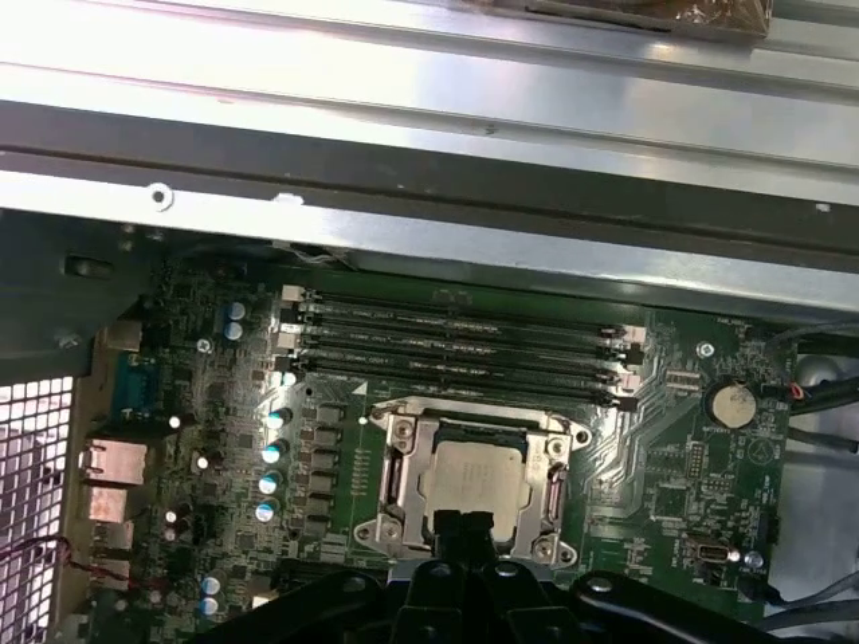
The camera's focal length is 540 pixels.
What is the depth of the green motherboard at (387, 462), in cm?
24.2
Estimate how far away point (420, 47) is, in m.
0.267
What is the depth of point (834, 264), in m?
0.095
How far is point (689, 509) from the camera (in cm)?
24.6
